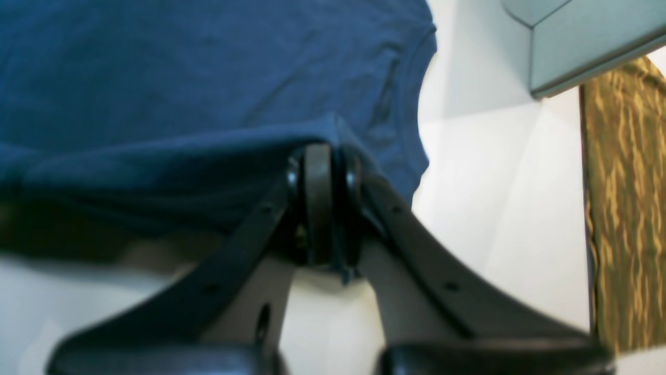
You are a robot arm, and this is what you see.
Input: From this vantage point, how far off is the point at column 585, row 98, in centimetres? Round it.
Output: It's roughly 41 centimetres from the lens.
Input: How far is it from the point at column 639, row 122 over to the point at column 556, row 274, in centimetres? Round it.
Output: They're about 35 centimetres apart.
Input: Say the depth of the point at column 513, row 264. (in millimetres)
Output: I'd estimate 296 millimetres.
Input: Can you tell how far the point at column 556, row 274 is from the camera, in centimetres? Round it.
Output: The camera is 32 centimetres from the point at column 556, row 274.
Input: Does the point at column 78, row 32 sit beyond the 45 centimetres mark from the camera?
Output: no
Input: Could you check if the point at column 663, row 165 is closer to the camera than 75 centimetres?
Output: yes
